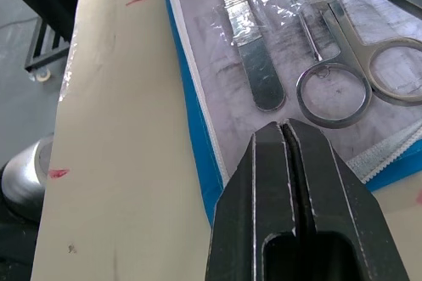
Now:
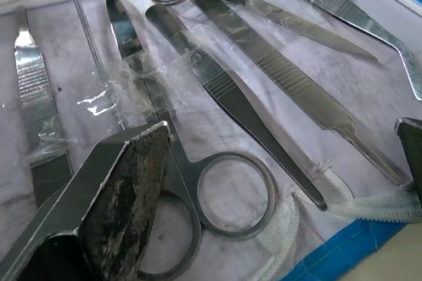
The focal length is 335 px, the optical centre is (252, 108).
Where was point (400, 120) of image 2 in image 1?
out of view
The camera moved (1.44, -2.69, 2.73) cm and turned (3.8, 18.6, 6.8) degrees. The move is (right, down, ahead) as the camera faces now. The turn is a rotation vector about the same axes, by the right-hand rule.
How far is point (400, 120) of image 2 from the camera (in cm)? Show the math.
Same point in image 1: out of view, so can't triangulate
Depth by eye ~ 9.7 cm
